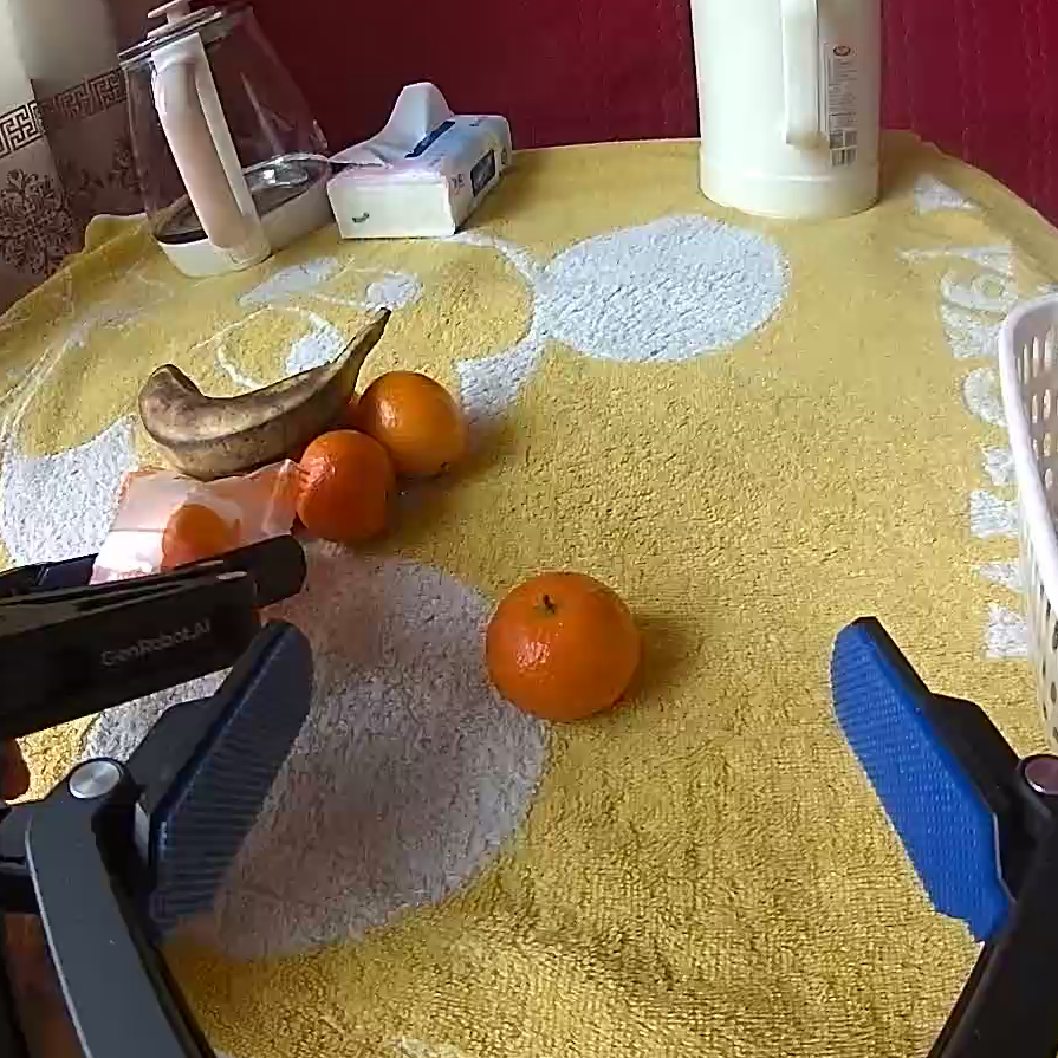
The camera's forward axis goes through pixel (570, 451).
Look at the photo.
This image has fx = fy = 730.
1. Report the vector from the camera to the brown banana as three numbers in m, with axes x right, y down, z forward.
(-0.126, 0.000, 0.237)
